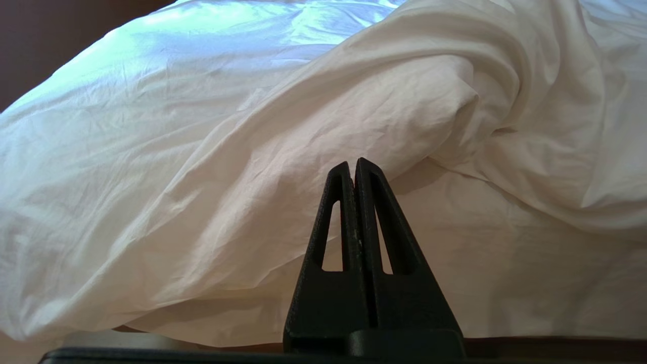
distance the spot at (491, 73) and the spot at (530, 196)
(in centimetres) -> 16.7 cm
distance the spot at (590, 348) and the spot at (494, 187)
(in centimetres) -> 32.2 cm
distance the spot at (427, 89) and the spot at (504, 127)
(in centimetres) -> 19.7 cm
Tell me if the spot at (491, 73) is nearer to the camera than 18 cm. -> no
